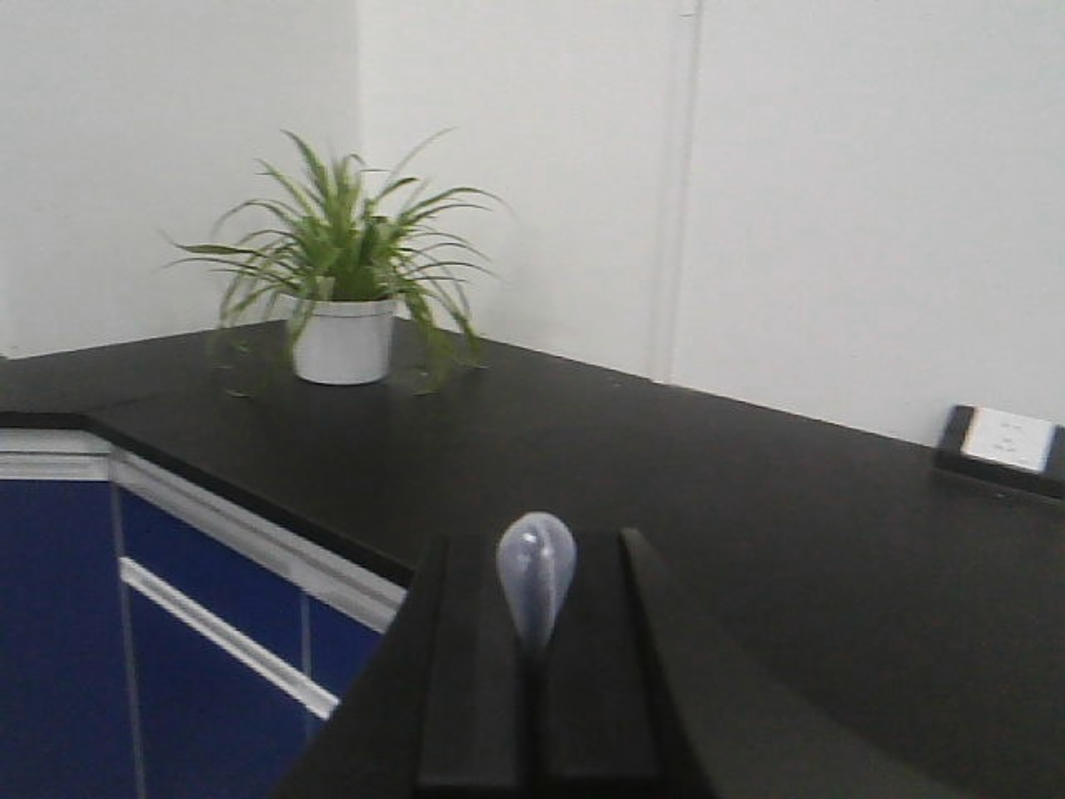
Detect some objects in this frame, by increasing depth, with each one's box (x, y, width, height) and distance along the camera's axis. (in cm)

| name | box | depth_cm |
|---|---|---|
| white power outlet | [962, 408, 95, 65] | 101.0 |
| blue cabinet | [0, 479, 136, 320] | 112.9 |
| potted green plant | [176, 132, 318, 254] | 116.5 |

